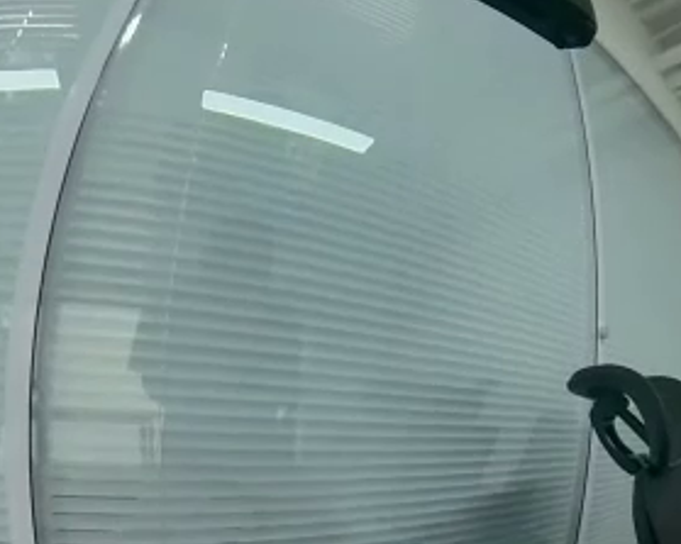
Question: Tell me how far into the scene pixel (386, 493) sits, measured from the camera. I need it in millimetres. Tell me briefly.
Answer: In camera coordinates, pixel (386, 493) has a depth of 474 mm.

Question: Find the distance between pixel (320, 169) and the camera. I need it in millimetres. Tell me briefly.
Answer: The distance between the lens and pixel (320, 169) is 568 mm.

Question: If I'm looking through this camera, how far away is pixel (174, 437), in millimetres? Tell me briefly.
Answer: The z-distance from the camera to pixel (174, 437) is 394 mm.

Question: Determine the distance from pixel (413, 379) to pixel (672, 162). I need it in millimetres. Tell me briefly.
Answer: Going straight from pixel (413, 379) to pixel (672, 162) covers 1620 mm.

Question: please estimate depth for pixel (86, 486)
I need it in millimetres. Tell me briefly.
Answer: The distance between the lens and pixel (86, 486) is 337 mm.

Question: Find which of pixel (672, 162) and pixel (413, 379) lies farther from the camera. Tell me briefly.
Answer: When pixel (672, 162) and pixel (413, 379) are compared by camera distance, the farther is pixel (672, 162).

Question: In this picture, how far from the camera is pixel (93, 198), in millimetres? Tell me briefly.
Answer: The range from the camera to pixel (93, 198) is 437 mm.

